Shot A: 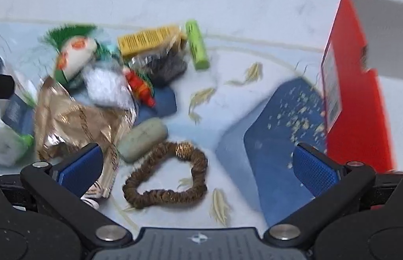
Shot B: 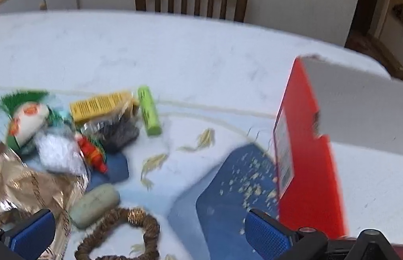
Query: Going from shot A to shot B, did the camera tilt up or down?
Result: up
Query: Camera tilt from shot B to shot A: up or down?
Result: down
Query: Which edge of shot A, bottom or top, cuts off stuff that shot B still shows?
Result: top
